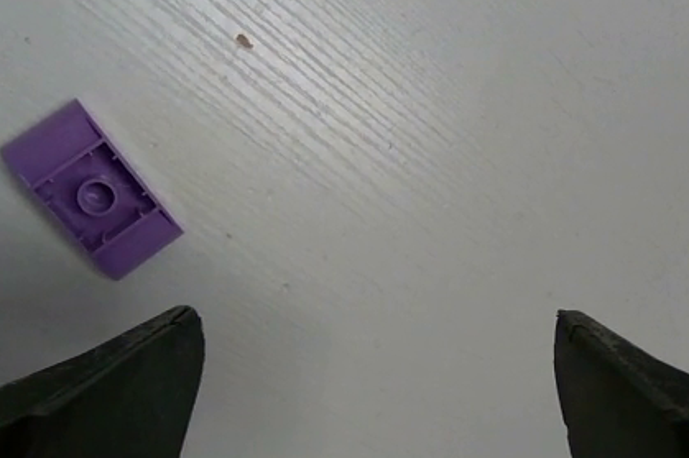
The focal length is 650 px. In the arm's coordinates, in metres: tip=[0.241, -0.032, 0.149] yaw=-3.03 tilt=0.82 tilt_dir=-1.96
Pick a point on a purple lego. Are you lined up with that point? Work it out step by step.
Purple lego: pixel (66, 161)
Spot straight below the gripper: (236, 236)
Error right in the image ≈ -0.063 m
Error up in the image ≈ 0.034 m
Image right, in the arm's axes = (cos(yaw), sin(yaw)) = (cos(-3.03), sin(-3.03)) = (-0.994, -0.111)
Image up, in the arm's axes = (-sin(yaw), cos(yaw)) = (0.111, -0.994)
Move = error right × image right + error up × image up = -0.063 × (-0.994, -0.111) + 0.034 × (0.111, -0.994) = (0.066, -0.027) m
New position = tip + move = (0.241, -0.032) + (0.066, -0.027) = (0.307, -0.059) m
Length of the move = √(0.066² + (-0.027)²) = 0.071 m
Lined up (within 0.02 m)? 0.071 ≥ 0.02, so no
